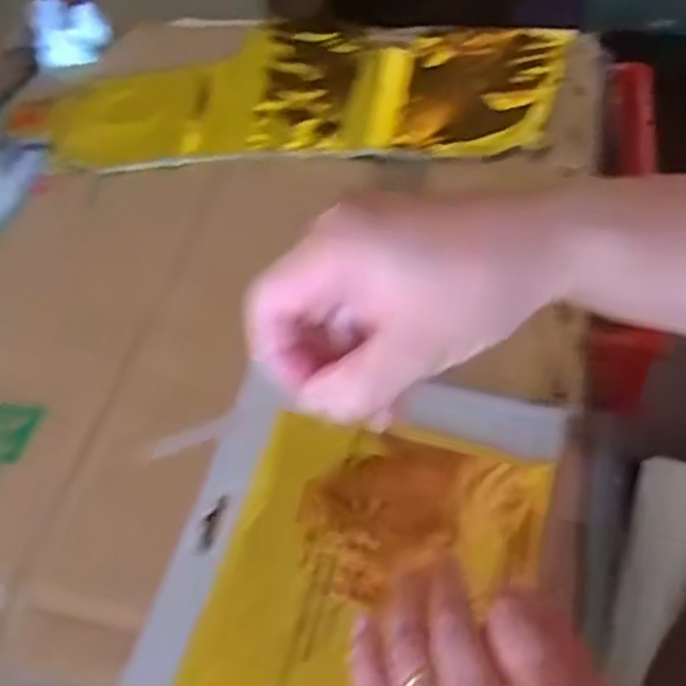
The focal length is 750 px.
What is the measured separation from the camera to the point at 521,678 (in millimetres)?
264

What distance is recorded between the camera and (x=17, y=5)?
1.949 feet

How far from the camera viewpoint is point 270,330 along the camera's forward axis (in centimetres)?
27.2

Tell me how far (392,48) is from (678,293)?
0.36m

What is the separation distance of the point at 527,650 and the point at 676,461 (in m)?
0.43

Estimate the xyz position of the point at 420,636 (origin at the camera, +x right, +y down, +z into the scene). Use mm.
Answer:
(30, 108, 297)

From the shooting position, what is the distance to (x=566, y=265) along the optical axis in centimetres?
26.6

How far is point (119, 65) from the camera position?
0.63 meters

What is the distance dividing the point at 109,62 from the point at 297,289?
0.47 m

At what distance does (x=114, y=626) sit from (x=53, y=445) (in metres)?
0.11

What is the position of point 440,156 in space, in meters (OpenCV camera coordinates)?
(0.068, -0.131, 0.505)

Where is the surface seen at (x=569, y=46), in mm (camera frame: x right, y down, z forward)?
(179, -234, 559)

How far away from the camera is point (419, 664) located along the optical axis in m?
0.29

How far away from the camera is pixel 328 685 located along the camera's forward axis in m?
0.32

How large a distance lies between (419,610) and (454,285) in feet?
0.43

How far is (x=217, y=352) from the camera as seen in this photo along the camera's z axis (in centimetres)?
44.0

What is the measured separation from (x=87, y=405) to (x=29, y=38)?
364 mm

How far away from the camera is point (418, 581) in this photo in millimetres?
314
